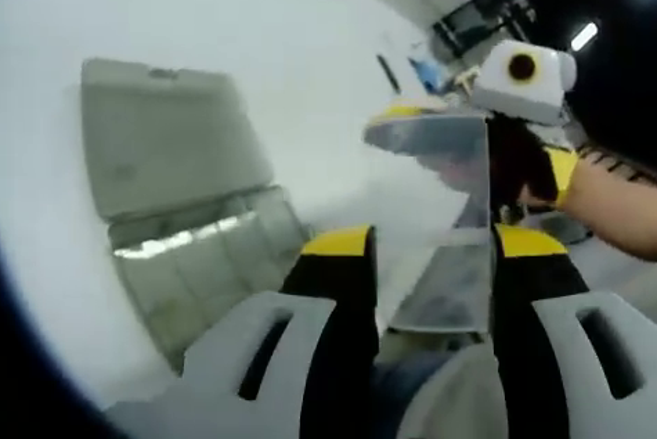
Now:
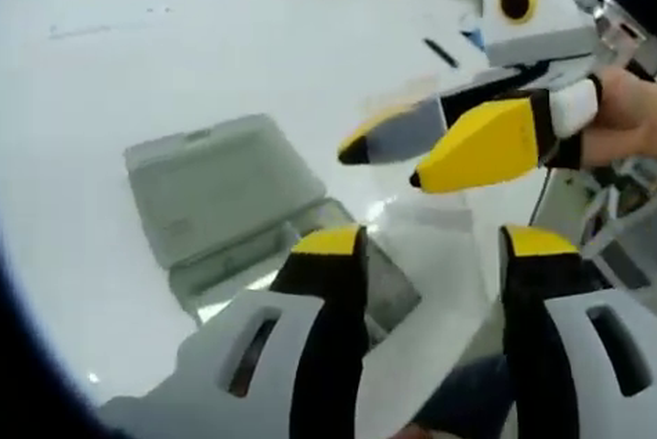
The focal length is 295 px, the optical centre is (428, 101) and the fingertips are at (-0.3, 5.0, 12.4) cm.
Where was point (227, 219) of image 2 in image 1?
[171, 177]
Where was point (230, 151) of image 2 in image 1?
[187, 103]
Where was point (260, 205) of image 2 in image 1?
[207, 174]
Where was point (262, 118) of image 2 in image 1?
[225, 79]
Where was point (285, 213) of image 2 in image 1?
[231, 191]
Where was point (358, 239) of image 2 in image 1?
[367, 242]
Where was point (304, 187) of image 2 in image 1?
[253, 168]
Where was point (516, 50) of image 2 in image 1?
[507, 103]
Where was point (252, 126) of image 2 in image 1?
[215, 84]
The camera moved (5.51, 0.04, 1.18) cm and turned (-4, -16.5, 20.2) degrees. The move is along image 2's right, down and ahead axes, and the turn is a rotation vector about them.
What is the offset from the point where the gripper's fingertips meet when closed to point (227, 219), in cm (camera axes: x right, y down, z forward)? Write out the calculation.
Match in image 1: (171, 177)
Lens distortion: significant, but it mostly cancels in the depth
With the camera's turn undone = (171, 177) rotated by (4, 16.5, -20.2) degrees = (324, 201)
Disparity in x = 324 - 227 = 97 px
Pixels from centre = 324 - 428 = -104 px
Depth = (focal length * move right - pixels from centre * move ahead) / disparity = (295 * 5.51 - (-104) * 1.18) / 97 = (1625.45 - (-122.72)) / 97 = 1748.17 / 97 = 18.0 cm
Right of the camera ≈ -16.0 cm
Down from the camera ≈ 9.4 cm
From the fingertips = (right, down, depth) - fingertips = (-16.0, 9.4, 18.0) - (-0.3, 5.0, 12.4) = (-15.7, 4.4, 5.6) cm
Between the fingers? no
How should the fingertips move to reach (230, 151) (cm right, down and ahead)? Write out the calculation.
Match in image 1: (187, 103)
Lens distortion: too large to triangulate
Depth ≈ 23.6 cm
Right of the camera ≈ -19.3 cm
Down from the camera ≈ 4.9 cm
From the fingertips = (right, down, depth) - fingertips = (-19.3, 4.9, 23.6) - (-0.3, 5.0, 12.4) = (-19.0, -0.1, 11.2) cm
Between the fingers? no
